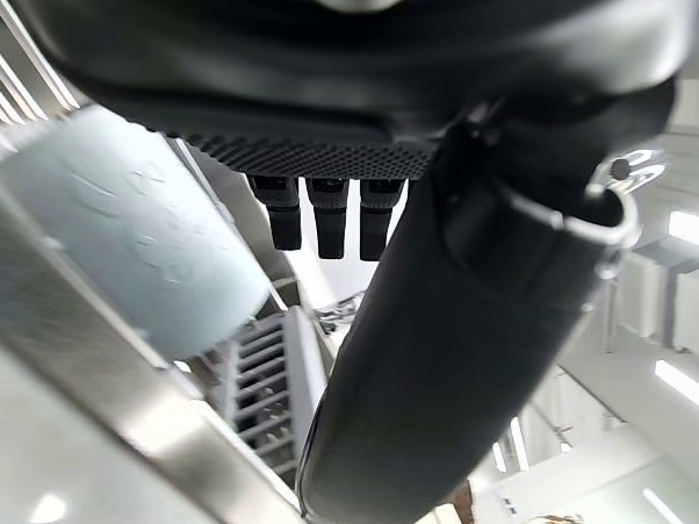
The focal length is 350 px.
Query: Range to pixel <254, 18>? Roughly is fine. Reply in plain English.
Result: Pixel <254, 18> is at a depth of 39 millimetres.
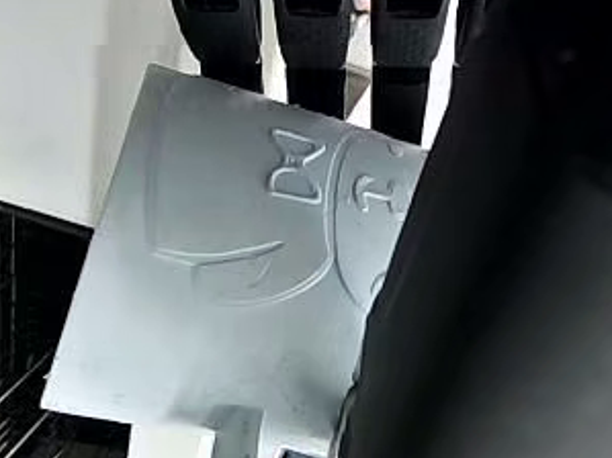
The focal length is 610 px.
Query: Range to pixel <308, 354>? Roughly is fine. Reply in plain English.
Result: Pixel <308, 354> is at a depth of 115 millimetres.
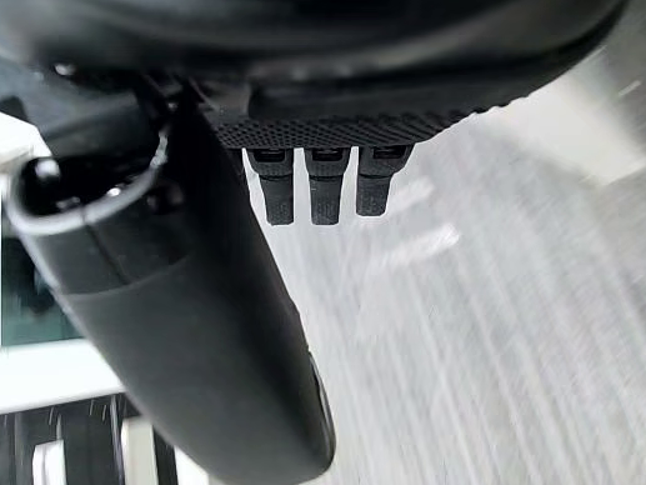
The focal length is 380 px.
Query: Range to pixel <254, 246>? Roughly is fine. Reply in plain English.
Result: Pixel <254, 246> is at a depth of 60 millimetres.
